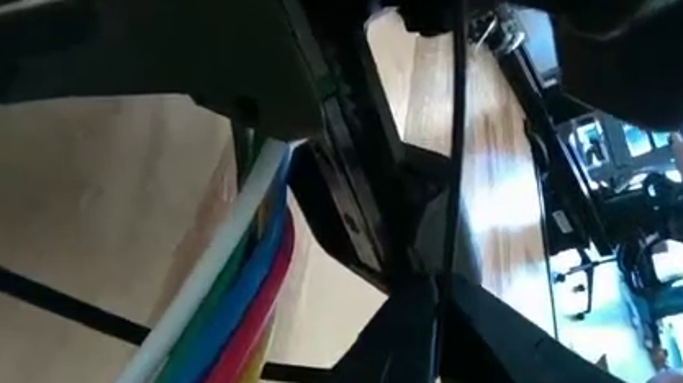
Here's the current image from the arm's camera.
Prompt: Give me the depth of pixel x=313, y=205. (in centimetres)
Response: Pixel x=313, y=205 sits about 13.4 cm away.

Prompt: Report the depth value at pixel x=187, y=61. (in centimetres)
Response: 9.1 cm from the camera.

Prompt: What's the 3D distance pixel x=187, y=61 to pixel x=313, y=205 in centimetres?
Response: About 5.3 cm, straight-line.

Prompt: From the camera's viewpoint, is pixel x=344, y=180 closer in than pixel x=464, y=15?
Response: no

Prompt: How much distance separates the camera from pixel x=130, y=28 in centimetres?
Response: Looks like 8.8 cm.

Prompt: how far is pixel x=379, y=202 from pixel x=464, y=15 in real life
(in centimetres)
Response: ~4.3 cm

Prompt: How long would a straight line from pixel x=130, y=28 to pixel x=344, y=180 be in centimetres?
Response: roughly 4.9 cm

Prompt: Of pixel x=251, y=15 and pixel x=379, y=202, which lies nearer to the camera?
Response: Pixel x=251, y=15 is in front.

